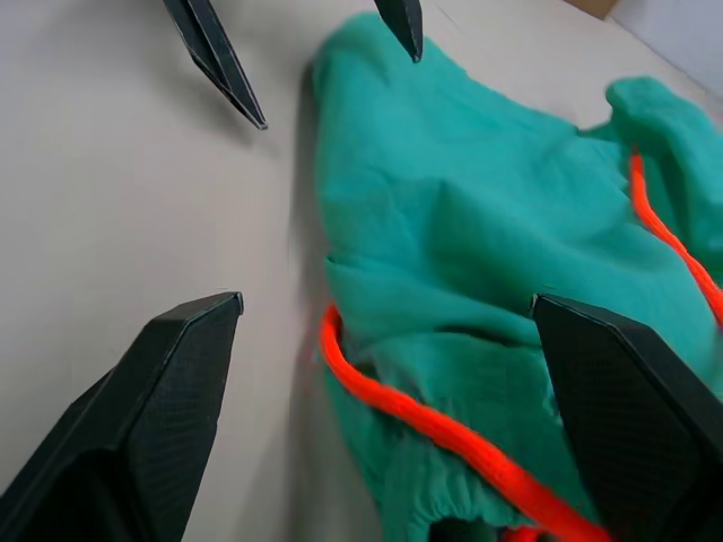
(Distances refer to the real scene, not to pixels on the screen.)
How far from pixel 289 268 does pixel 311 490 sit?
71 millimetres

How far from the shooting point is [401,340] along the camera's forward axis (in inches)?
4.43

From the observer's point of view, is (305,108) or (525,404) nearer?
(525,404)

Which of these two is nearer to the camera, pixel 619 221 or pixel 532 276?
pixel 532 276

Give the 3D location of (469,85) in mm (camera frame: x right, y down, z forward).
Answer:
(58, -101, 248)

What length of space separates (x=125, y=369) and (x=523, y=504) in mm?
70

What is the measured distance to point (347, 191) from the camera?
0.151m

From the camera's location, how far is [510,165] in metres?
0.208

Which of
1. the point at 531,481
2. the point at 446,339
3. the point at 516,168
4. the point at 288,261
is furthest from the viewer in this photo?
the point at 516,168

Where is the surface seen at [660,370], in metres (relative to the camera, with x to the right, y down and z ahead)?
(0.042, 0.015, 0.063)

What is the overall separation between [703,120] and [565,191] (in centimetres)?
9.6

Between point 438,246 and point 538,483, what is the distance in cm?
7.2

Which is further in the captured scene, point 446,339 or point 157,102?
point 157,102

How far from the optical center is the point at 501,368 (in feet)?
0.327

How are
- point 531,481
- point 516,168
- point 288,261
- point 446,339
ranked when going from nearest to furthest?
point 531,481 < point 446,339 < point 288,261 < point 516,168

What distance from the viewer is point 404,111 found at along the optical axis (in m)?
0.195

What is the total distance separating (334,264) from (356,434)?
2.00 inches

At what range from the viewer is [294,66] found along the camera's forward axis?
0.749 ft

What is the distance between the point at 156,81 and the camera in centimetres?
18.4

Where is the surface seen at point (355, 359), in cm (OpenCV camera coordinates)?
(-0.3, 2.6, 11.9)

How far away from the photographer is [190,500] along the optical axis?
0.070m

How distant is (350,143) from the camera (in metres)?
0.166

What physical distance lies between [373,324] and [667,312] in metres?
0.093
